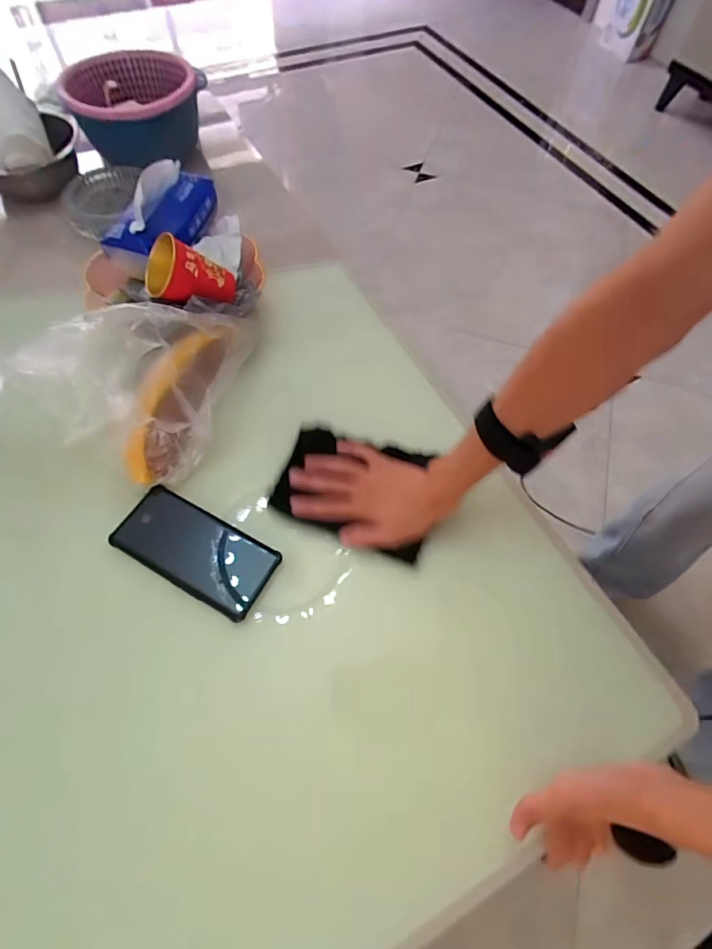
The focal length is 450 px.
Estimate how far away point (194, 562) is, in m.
0.46
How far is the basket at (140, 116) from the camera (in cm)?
78.3
